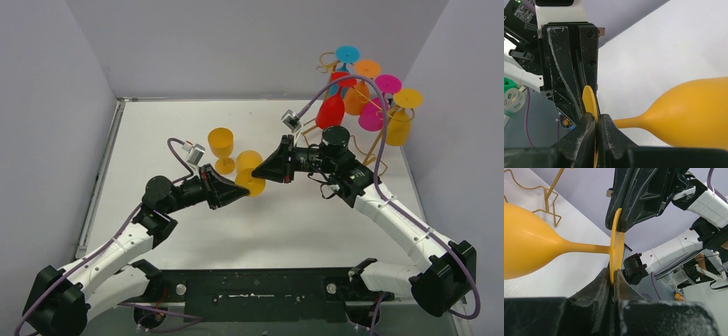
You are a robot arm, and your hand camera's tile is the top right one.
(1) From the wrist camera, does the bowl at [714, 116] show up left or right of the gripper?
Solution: right
